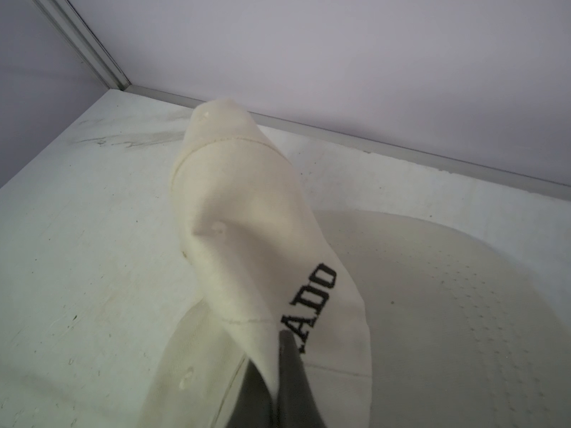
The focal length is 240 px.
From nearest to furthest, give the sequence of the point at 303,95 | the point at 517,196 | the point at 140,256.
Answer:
the point at 517,196 < the point at 140,256 < the point at 303,95

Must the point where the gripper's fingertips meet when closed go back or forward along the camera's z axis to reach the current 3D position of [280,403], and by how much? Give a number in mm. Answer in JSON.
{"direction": "back", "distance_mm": 37}

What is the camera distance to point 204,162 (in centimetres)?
10.2

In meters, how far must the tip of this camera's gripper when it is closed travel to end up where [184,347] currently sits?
0.084

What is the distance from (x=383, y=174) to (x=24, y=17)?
516 mm

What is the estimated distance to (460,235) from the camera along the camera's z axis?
0.144 meters

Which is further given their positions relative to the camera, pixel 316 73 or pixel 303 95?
pixel 303 95

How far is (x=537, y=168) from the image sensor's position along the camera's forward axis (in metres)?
0.162

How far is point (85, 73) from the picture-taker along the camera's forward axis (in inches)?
15.23

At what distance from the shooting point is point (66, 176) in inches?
11.40

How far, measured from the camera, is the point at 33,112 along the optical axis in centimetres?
35.1

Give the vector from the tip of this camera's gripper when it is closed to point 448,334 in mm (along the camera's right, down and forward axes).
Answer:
(84, 6, 27)

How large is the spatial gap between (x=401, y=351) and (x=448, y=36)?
0.537 feet

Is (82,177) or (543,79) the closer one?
(543,79)

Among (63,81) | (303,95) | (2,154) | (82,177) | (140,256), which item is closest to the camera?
(140,256)

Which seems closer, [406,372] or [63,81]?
[406,372]

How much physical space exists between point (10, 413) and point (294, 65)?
12.73 inches

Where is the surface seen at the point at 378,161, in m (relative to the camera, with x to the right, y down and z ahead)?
(0.069, -0.037, 0.182)

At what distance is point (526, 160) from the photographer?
0.164 meters

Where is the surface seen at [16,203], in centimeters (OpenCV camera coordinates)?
(-35.0, -1.3, 29.1)

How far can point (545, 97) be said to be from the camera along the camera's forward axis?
0.139 metres

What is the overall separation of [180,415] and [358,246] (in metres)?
0.137

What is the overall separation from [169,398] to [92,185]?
0.781 feet

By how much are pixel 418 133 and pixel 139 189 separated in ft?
0.853

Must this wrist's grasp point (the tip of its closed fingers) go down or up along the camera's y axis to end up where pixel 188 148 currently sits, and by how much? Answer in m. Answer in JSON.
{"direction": "up", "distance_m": 0.077}

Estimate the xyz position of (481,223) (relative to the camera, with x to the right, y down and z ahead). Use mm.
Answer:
(112, 5, 144)

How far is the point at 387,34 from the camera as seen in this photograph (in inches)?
6.15
